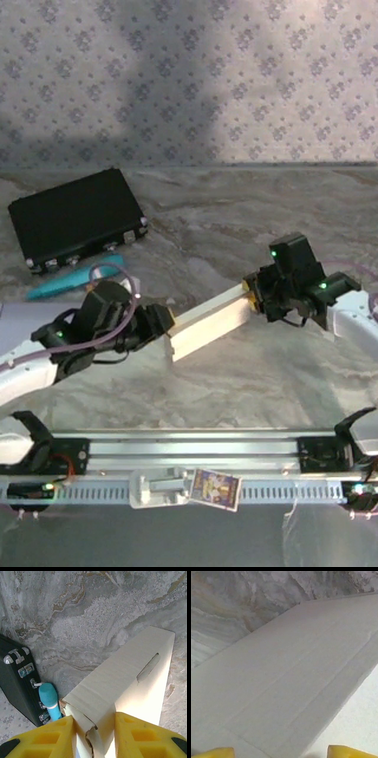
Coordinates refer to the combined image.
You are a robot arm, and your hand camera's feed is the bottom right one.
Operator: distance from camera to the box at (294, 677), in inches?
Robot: 5.7 in, roughly.
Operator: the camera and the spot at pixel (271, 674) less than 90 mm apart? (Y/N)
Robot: N
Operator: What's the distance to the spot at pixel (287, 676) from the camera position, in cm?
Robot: Somewhere near 14.8 cm.
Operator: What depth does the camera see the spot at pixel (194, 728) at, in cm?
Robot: 12.7 cm, roughly.
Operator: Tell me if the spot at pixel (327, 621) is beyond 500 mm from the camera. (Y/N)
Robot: N
